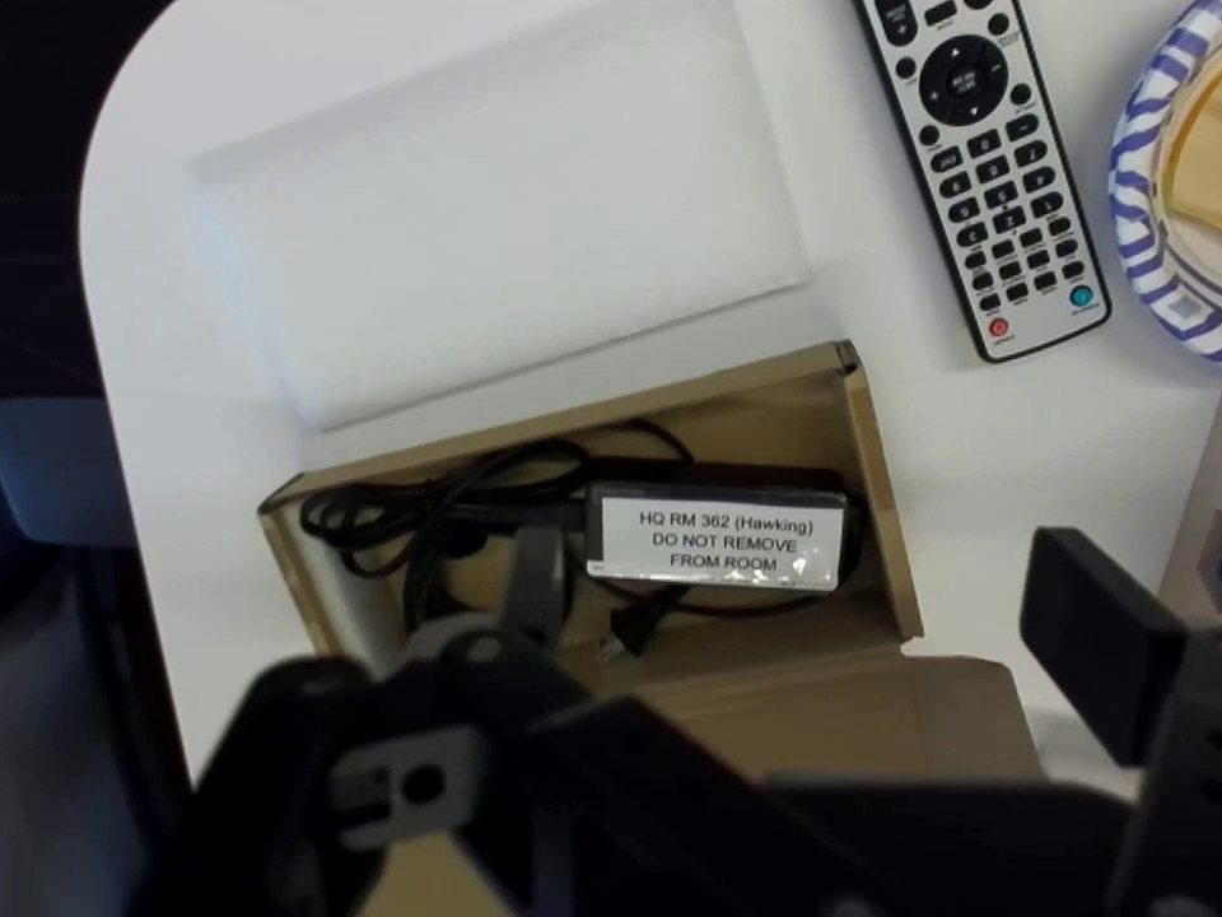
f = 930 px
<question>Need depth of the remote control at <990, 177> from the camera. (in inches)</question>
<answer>13.4 in</answer>
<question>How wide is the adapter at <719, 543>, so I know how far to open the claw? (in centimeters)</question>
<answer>5.0 cm</answer>
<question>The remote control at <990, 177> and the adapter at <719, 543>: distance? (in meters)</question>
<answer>0.172 m</answer>
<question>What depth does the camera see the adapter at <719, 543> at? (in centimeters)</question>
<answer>38.4 cm</answer>
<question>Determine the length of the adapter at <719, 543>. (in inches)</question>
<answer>4.3 in</answer>
